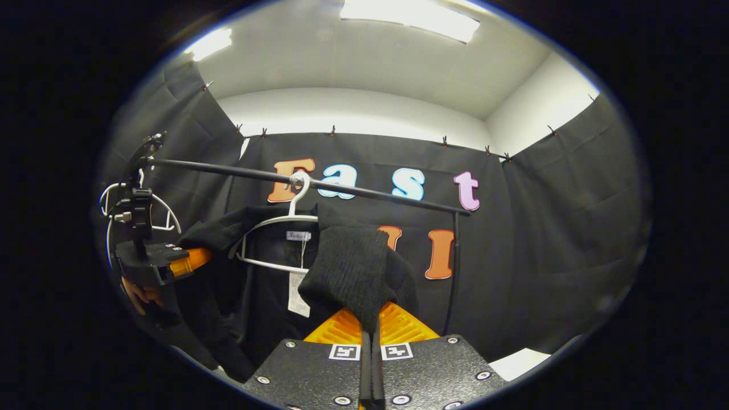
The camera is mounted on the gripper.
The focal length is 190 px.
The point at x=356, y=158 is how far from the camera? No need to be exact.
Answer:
45 in
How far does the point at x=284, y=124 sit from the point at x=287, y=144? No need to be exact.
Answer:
30 in
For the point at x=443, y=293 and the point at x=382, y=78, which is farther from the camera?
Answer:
The point at x=382, y=78
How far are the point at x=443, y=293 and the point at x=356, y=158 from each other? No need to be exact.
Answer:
43 in
